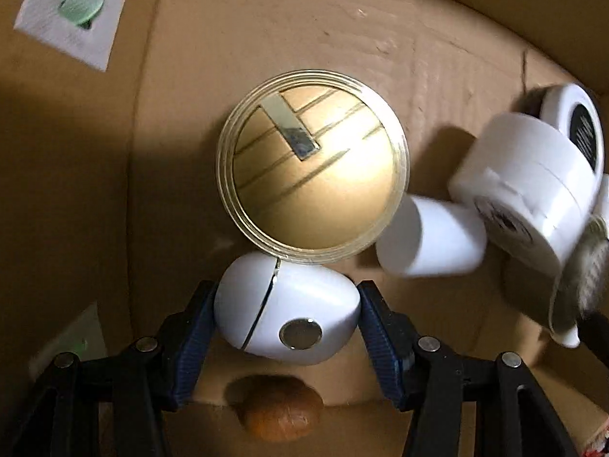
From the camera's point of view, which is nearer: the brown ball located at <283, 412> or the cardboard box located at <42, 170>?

The cardboard box.

